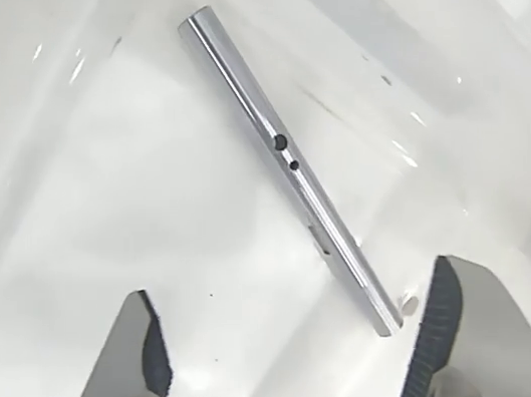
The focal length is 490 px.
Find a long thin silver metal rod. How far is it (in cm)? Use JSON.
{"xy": [204, 34], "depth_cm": 17.6}
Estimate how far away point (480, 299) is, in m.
0.10
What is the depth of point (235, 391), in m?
0.24
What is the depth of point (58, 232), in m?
0.19
